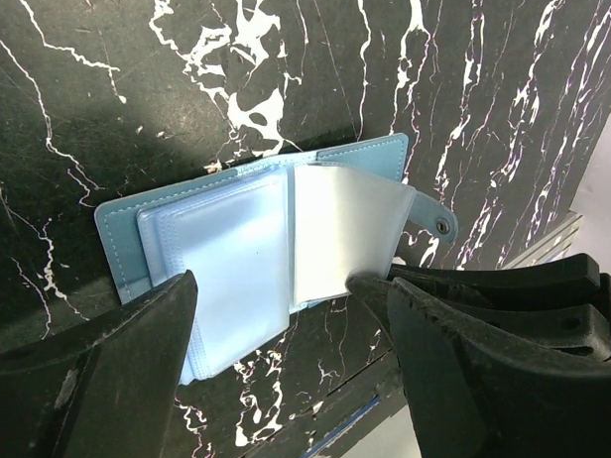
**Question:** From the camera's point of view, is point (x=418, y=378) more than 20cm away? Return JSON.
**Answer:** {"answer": false}

